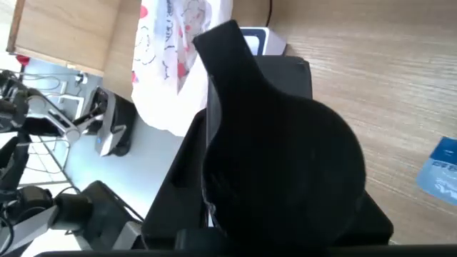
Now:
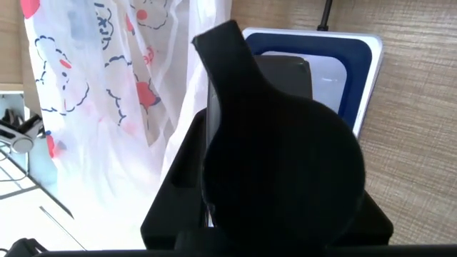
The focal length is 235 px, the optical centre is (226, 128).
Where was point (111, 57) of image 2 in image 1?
[168, 45]
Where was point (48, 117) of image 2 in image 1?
[136, 64]
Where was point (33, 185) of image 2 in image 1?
[65, 179]
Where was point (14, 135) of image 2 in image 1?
[69, 126]
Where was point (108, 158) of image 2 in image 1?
[156, 95]
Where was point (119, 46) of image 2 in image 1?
[173, 41]
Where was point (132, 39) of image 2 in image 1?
[180, 39]
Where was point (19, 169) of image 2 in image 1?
[57, 164]
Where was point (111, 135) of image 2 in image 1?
[160, 84]
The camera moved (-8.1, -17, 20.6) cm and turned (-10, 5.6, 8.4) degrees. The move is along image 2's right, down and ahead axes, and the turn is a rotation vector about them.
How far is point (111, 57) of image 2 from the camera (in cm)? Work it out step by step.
In image 1: (168, 45)
Lens distortion: small
Corrected for the turn = (168, 45) rotated by (10, -5.6, -8.4) degrees = (121, 4)
Shift in y = 4 - 57 = -53 px
Pixels from centre = 4 - 128 = -124 px
Depth = (focal length * move down - pixels from centre * move ahead) / shift = (235 * (-17) - (-124) * 20.6) / (-53) = (-3995 - (-2554.4)) / (-53) = -1440.6 / (-53) = 27.2 cm
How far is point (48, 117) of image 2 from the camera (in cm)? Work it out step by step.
In image 1: (136, 64)
Lens distortion: small
Corrected for the turn = (136, 64) rotated by (10, -5.6, -8.4) degrees = (89, 31)
Shift in y = 31 - 117 = -86 px
Pixels from centre = 31 - 128 = -97 px
Depth = (focal length * move down - pixels from centre * move ahead) / shift = (235 * (-17) - (-97) * 20.6) / (-86) = (-3995 - (-1998.2)) / (-86) = -1996.8 / (-86) = 23.2 cm
